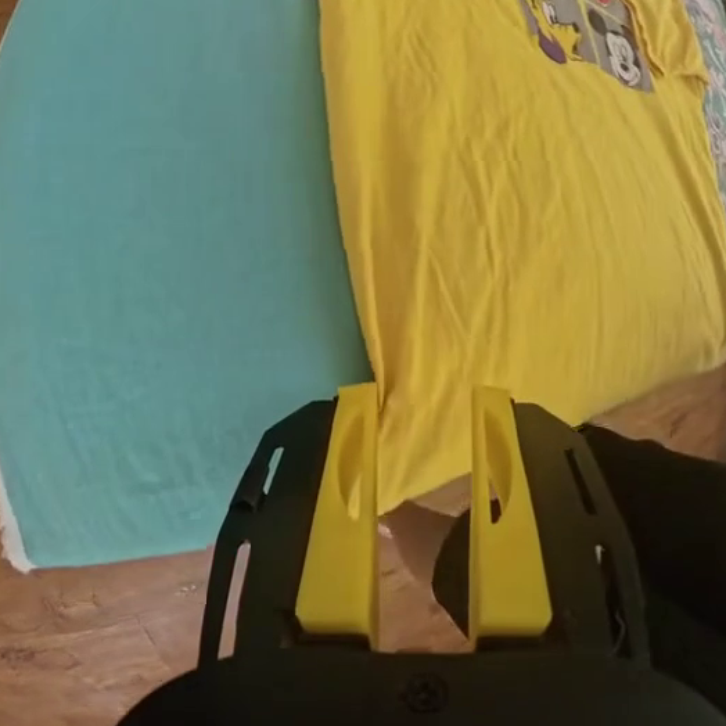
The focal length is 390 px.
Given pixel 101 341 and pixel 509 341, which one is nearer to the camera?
pixel 101 341

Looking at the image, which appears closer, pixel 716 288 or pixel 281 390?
pixel 281 390

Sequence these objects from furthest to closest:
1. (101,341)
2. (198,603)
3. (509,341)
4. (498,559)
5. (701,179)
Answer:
(198,603), (701,179), (509,341), (101,341), (498,559)

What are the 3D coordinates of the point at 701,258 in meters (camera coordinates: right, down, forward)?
(0.312, -0.108, 0.270)

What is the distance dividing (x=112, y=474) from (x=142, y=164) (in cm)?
13.4

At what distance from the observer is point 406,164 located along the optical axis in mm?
179

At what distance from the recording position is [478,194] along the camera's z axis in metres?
0.19

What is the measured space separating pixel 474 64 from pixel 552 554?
25.4 centimetres

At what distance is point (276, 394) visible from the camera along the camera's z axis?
0.564 feet

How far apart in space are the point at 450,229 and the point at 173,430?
0.527 feet

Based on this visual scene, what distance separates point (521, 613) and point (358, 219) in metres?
0.16

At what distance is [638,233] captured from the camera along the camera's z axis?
23.9 centimetres

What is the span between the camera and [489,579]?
0.203 feet

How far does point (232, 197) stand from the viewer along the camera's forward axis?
161mm

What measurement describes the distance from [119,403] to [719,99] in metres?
0.73

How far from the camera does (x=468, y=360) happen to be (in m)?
0.20

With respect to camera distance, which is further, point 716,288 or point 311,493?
point 716,288

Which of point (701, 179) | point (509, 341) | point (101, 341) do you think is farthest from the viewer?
point (701, 179)

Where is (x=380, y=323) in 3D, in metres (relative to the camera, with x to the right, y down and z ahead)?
(0.008, -0.018, 0.179)

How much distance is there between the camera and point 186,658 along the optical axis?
682 millimetres

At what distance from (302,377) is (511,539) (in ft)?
0.41

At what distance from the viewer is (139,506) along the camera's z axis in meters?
0.16

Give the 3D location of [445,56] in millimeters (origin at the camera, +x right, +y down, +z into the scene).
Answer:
(39, -178, 184)
